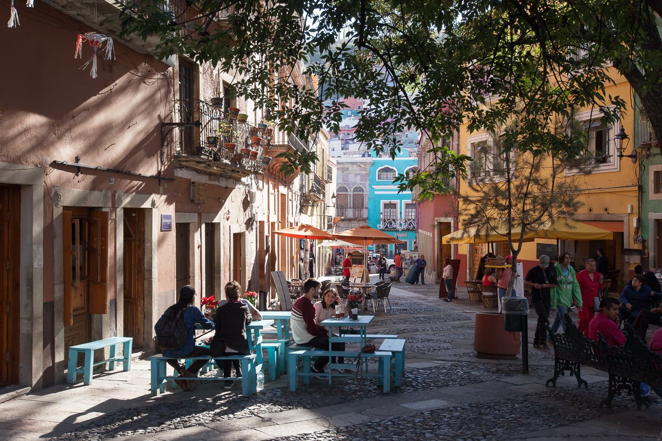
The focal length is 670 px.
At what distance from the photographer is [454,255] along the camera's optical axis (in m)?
29.1

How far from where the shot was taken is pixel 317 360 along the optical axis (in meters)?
8.88

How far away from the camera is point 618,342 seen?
7.62 metres

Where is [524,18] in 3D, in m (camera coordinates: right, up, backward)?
(2.09, 2.18, -7.29)

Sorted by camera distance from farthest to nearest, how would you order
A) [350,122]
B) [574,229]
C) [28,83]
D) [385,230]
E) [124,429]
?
[350,122] > [385,230] > [574,229] > [28,83] > [124,429]

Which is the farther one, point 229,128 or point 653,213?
point 653,213

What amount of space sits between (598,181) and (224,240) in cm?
1207

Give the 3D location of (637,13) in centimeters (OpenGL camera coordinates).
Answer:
(337, 227, -741)

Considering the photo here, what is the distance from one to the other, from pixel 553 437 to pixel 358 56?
21.8 ft

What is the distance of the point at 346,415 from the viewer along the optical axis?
22.6 feet

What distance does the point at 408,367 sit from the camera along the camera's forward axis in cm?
955

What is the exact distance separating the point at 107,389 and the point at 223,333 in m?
1.57

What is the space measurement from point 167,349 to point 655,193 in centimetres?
1496

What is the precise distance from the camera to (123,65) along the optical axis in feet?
32.8

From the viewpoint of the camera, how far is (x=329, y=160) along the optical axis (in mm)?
51000

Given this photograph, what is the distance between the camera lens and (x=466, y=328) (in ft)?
46.8

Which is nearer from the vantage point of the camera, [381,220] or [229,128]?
[229,128]

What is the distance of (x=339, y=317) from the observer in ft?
32.7

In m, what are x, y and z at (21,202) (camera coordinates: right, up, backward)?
(-3.57, 0.21, -7.77)

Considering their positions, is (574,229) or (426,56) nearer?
(426,56)

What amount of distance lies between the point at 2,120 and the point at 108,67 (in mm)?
2546

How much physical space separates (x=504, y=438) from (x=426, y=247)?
31.1 meters

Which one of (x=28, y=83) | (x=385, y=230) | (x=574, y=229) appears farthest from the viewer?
(x=385, y=230)
